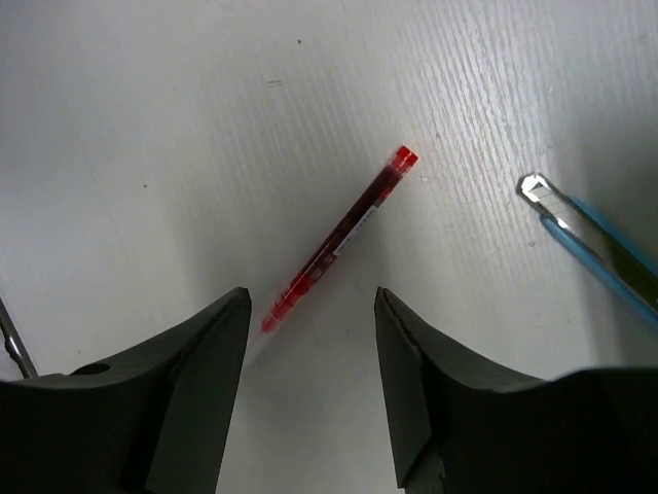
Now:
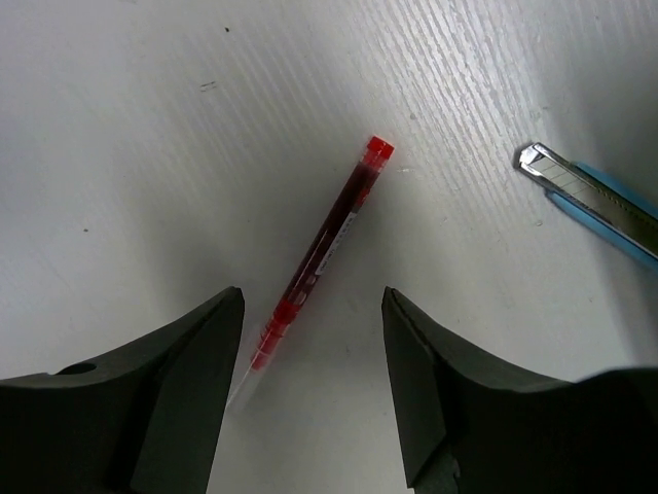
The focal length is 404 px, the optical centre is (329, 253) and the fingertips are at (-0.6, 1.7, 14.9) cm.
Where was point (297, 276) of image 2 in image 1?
[317, 253]
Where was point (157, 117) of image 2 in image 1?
[227, 101]
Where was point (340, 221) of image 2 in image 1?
[362, 212]
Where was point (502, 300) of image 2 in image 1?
[491, 306]
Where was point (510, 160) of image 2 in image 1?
[514, 185]
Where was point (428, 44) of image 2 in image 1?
[459, 79]
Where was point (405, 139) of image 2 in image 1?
[428, 153]
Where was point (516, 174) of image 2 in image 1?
[517, 198]
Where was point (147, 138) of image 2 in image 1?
[215, 116]
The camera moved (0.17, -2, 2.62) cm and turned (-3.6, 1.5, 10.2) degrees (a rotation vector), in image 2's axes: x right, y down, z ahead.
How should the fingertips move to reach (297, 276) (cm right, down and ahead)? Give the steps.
In image 1: (317, 253)
Lens distortion: small
Without the rotation = (317, 253) rotated by (3.6, -1.5, -10.2) degrees = (304, 231)
Parallax in y = 231 - 276 = -45 px
Pixels from centre = 231 - 253 = -22 px
Depth = (focal length * move down - pixels from centre * move ahead) / parallax = (404 * (-2) - (-22) * 2.62) / (-45) = (-808 - (-57.64)) / (-45) = -750.36 / (-45) = 16.7 cm
Right of the camera = (x - centre x) * depth / focal length = (297 - 329) * 16.7 / 404 = -1.3 cm
Down from the camera = (y - centre y) * depth / focal length = (276 - 253) * 16.7 / 404 = 1.0 cm
Offset = (right, down, depth) - fingertips = (-1.3, 1.0, 16.7) - (-0.6, 1.7, 14.9) = (-0.7, -0.7, 1.8) cm
Would the fingertips close on that exact spot? no
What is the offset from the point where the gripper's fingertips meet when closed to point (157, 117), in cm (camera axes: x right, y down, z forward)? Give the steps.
In image 1: (227, 101)
Lens distortion: small
Without the rotation = (227, 101) rotated by (3.6, -1.5, -10.2) degrees = (185, 92)
Parallax in x = 185 - 157 = 28 px
Pixels from centre = 185 - 329 = -144 px
Depth = (focal length * move right - pixels from centre * move ahead) / parallax = (404 * 0.17 - (-144) * 2.62) / 28 = (68.68 - (-377.28)) / 28 = 445.96 / 28 = 15.9 cm
Right of the camera = (x - centre x) * depth / focal length = (157 - 329) * 15.9 / 404 = -6.8 cm
Down from the camera = (y - centre y) * depth / focal length = (117 - 253) * 15.9 / 404 = -5.4 cm
Offset = (right, down, depth) - fingertips = (-6.8, -5.4, 15.9) - (-0.6, 1.7, 14.9) = (-6.2, -7.1, 1.0) cm
Would the fingertips close on that exact spot? no
